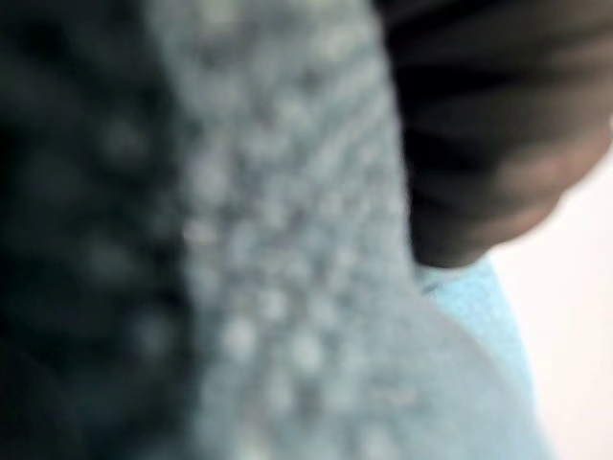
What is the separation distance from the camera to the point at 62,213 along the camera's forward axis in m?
0.016

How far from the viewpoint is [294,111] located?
0.020 m

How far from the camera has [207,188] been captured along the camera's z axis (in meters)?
0.017

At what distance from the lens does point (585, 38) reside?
41 millimetres

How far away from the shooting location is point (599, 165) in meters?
0.042

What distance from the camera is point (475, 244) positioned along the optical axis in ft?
0.202

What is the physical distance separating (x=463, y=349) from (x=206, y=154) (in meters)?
0.034

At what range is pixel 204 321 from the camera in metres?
0.018

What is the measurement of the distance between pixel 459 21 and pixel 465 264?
48mm

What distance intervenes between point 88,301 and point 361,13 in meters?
0.038

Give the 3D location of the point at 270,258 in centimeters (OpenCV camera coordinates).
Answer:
(-0.3, 0.1, 2.0)

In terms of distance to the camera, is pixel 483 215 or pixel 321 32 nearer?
pixel 321 32

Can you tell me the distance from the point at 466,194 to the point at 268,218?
0.037 metres

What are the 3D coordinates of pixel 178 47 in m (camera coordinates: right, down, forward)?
(-0.010, -0.015, 0.023)

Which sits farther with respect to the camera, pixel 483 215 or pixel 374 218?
pixel 483 215

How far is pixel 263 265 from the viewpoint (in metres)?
0.019

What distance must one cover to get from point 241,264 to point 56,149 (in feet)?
0.037

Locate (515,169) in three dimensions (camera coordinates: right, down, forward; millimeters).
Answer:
(27, -11, 40)

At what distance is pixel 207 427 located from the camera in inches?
0.63
